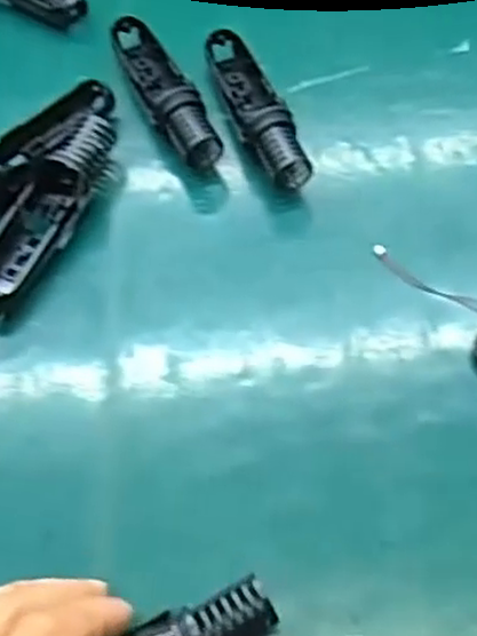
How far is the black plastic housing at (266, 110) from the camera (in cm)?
45.9
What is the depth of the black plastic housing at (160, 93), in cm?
46.7
